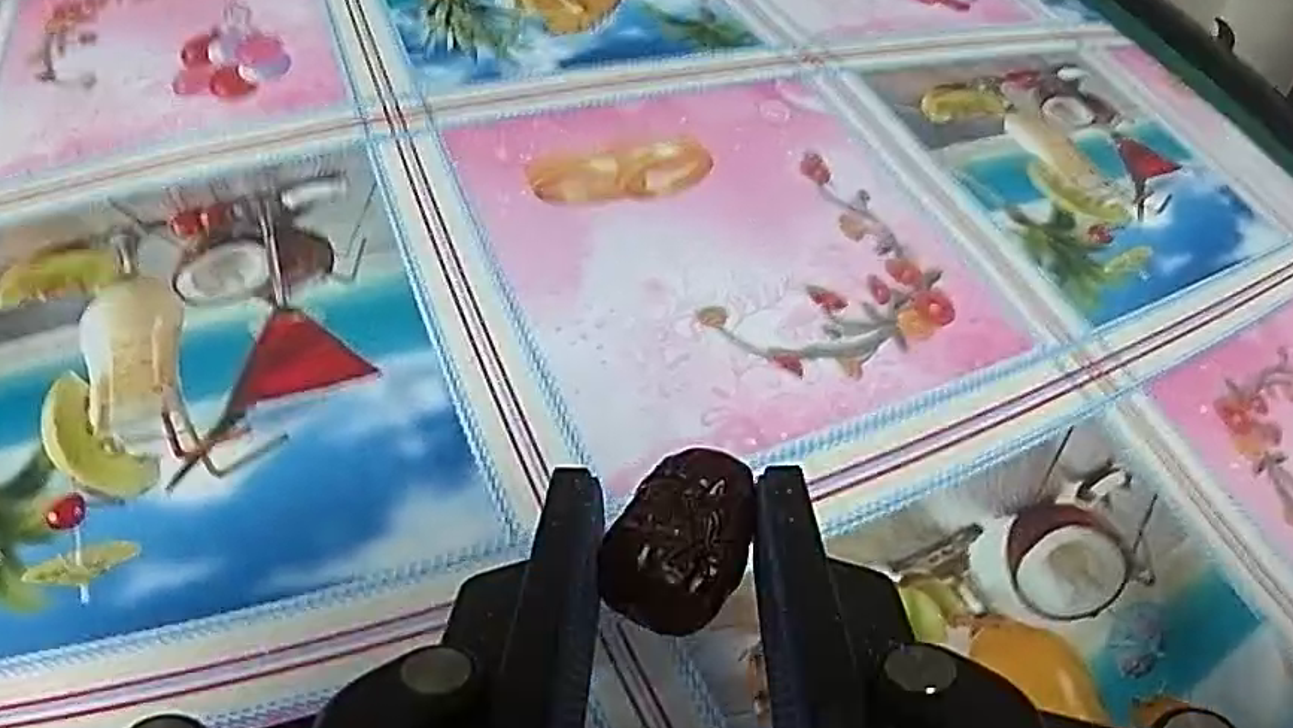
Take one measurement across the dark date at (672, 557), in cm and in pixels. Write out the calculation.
Real span: about 2.6 cm
Edge pixels: (630, 618), (740, 461)
Span in the image = sqrt((740 - 630)^2 + (618 - 461)^2) = 192 px
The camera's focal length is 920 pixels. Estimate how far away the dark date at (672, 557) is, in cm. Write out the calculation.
Depth = focal length * real span / span in the image = 920 * 2.6 / 192 = 12.5 cm
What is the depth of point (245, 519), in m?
0.15
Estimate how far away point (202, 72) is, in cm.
25.4
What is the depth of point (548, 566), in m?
0.10
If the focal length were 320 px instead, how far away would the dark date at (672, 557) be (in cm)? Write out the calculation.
Depth = focal length * real span / span in the image = 320 * 2.6 / 192 = 4.3 cm
